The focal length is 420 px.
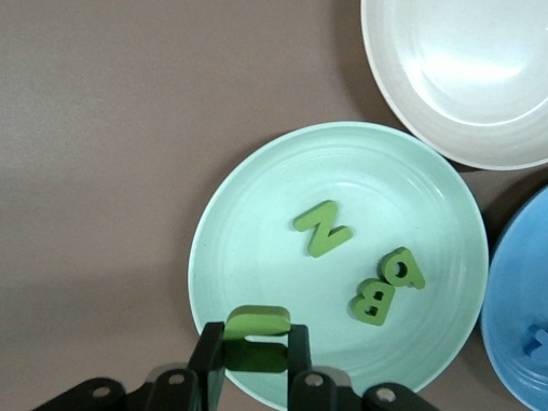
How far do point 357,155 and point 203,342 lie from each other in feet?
0.551

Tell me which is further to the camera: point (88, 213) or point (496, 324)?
point (496, 324)

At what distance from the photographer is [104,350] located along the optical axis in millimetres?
288

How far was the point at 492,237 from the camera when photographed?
304mm

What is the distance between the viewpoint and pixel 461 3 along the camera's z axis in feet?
0.891

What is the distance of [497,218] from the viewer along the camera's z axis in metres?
0.303

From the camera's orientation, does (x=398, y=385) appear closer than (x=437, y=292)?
Yes

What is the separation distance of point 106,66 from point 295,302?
0.646 ft

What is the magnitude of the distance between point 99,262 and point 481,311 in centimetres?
26.1

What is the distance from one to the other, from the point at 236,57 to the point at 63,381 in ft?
0.814

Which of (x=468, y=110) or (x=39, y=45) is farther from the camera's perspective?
(x=468, y=110)

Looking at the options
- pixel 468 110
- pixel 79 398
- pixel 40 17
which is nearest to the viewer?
pixel 79 398

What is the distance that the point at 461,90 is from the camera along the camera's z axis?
0.917 ft

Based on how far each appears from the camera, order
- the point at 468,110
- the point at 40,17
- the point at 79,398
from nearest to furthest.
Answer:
the point at 79,398
the point at 40,17
the point at 468,110

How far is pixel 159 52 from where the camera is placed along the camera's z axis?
263mm

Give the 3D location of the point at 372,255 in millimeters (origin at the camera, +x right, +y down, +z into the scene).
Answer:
(69, 34, 290)

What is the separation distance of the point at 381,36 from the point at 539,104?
0.126 metres

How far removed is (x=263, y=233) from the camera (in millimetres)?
279

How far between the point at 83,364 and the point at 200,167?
0.516ft

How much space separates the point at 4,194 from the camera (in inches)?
10.50

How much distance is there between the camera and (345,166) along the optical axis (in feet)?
0.896

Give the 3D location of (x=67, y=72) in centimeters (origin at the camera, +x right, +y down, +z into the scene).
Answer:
(-12.8, -8.2, 25.9)

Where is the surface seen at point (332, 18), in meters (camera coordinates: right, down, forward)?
(0.038, -0.122, 0.270)
